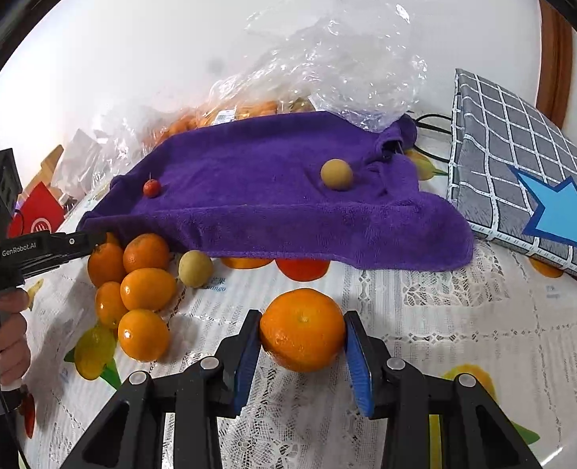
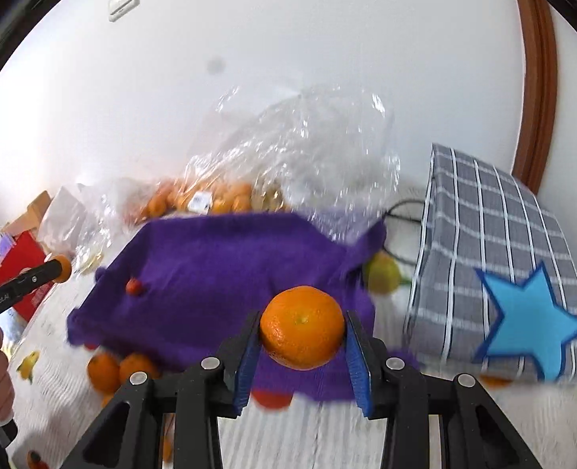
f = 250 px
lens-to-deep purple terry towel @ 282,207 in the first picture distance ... 14.8 cm
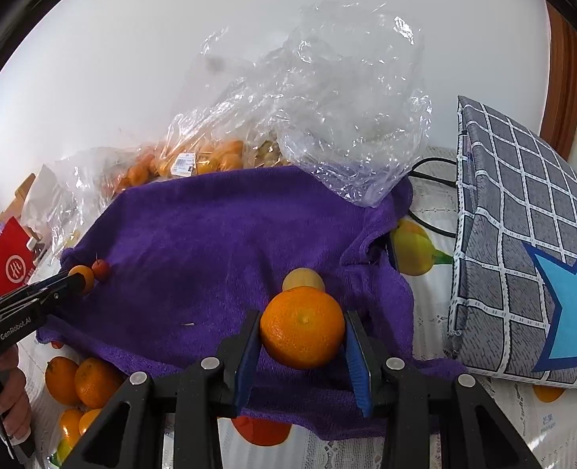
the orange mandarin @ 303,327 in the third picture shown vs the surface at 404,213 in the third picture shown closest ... the orange mandarin @ 303,327 in the third picture shown
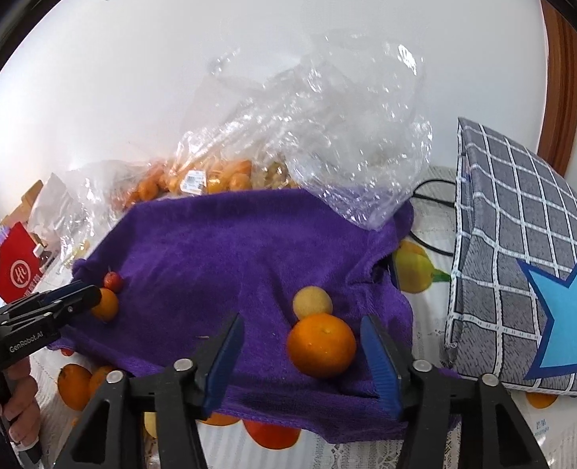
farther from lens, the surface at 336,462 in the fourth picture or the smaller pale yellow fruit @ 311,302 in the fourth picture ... the smaller pale yellow fruit @ 311,302 in the fourth picture
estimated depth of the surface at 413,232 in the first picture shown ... 12.5 cm
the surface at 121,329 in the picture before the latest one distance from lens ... 15.9 cm
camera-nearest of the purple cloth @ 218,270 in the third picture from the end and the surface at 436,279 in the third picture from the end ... the surface at 436,279 in the third picture from the end
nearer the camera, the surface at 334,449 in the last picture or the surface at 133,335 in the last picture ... the surface at 334,449 in the last picture
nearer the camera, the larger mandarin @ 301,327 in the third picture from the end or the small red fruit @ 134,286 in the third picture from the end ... the larger mandarin
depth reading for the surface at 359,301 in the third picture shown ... 14.6 cm
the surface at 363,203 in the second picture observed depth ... 27.2 cm
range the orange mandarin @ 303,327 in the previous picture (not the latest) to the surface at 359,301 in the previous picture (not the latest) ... 6.2 cm
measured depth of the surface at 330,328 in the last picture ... 12.8 cm
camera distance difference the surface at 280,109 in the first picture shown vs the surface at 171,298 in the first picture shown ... 21.0 cm
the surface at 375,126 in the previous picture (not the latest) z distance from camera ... 20.3 cm
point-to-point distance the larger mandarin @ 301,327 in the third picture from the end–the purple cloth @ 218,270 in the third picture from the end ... 21.4 cm
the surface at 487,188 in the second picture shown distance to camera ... 25.5 cm
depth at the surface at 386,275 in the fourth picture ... 15.3 cm
